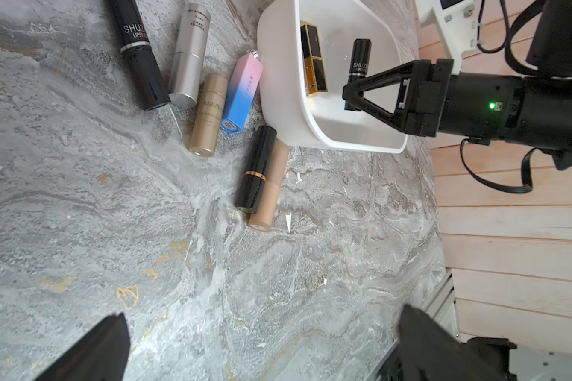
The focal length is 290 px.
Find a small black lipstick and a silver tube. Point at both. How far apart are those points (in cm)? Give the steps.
Small black lipstick: pixel (140, 60), depth ~ 19.2 cm
Silver tube: pixel (194, 27), depth ~ 22.1 cm
Difference in the image plane ~ 4.5 cm
Depth difference = 22.1 - 19.2 = 2.9 cm
Straight-line distance = sqrt(difference in the image plane**2 + depth difference**2) = sqrt(4.5**2 + 2.9**2) = 5.4 cm
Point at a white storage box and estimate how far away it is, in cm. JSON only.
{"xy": [342, 126], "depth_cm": 39.4}
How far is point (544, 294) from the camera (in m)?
0.584
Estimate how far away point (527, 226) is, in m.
0.597
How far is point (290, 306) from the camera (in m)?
0.291
